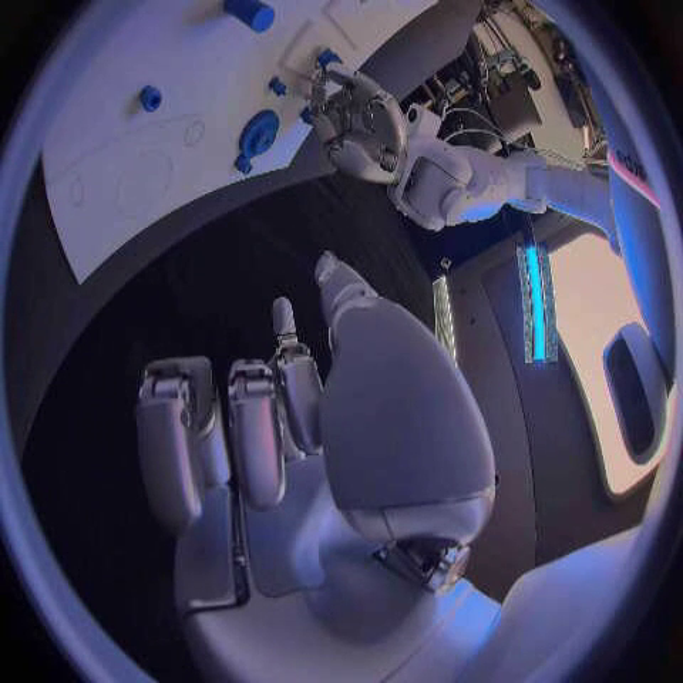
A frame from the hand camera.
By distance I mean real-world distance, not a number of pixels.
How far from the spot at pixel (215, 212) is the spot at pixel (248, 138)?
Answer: I get 6.2 in.
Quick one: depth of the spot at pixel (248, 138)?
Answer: About 6.8 in.
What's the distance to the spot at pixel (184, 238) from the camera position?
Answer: The spot at pixel (184, 238) sits about 9.4 in away.
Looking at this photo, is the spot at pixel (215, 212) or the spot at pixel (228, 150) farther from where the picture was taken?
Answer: The spot at pixel (215, 212), it's more distant.
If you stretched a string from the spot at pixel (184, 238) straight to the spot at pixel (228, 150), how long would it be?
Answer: Close to 5.7 in.
